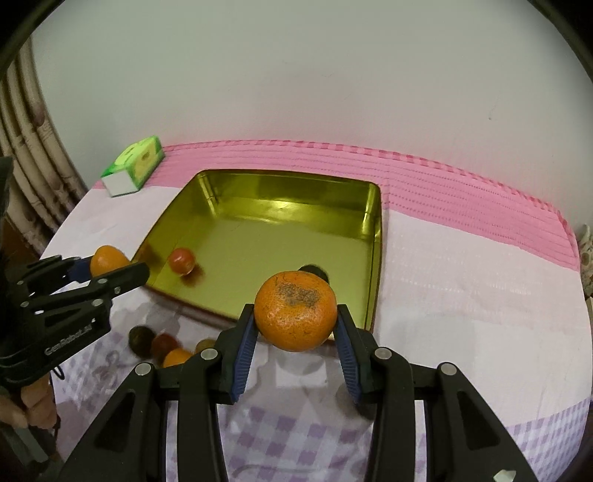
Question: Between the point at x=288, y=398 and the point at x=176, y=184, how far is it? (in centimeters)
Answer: about 37.7 centimeters

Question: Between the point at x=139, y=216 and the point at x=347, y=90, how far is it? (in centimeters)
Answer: about 39.9 centimeters

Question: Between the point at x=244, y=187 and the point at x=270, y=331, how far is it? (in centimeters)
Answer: about 23.1 centimeters

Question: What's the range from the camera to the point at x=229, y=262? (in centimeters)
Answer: about 24.4 centimeters

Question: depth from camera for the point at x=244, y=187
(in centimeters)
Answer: about 28.8 centimeters

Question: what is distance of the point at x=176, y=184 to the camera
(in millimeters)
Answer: about 357 millimeters

